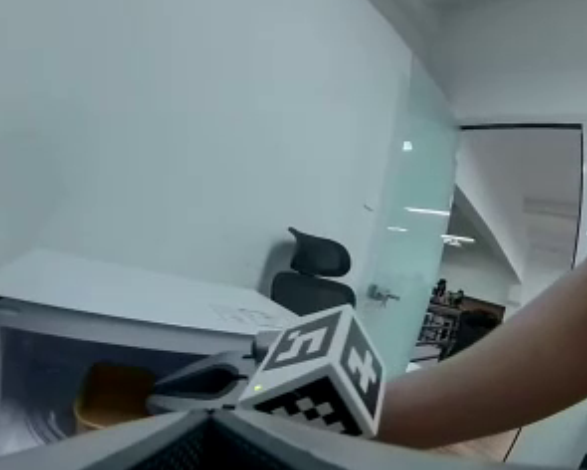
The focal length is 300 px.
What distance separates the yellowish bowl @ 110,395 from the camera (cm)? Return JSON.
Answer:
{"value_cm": 33.8}
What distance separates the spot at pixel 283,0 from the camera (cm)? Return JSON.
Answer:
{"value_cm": 106.0}
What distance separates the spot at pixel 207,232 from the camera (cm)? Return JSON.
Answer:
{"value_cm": 94.3}
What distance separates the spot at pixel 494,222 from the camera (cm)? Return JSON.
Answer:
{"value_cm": 359.7}
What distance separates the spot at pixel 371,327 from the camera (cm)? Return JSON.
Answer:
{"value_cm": 162.4}
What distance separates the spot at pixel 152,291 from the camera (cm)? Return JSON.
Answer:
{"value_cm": 35.6}
